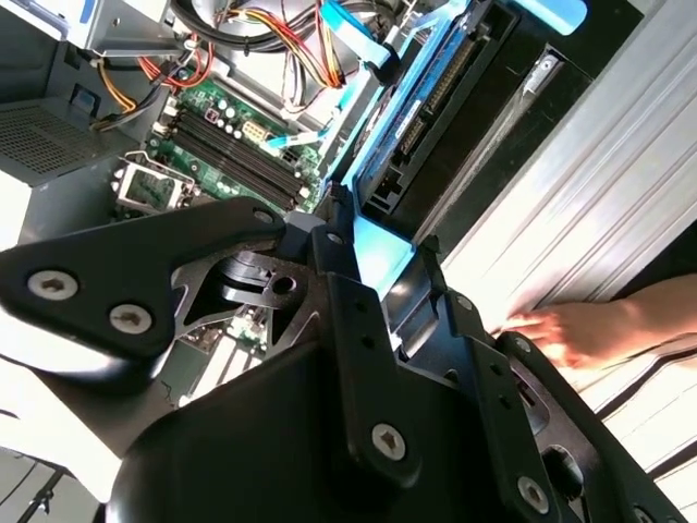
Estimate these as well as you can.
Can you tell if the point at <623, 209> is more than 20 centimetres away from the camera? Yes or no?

Yes.

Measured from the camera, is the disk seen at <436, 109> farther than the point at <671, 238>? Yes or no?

No.

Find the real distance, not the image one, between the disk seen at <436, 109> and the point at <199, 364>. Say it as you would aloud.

Forty centimetres.

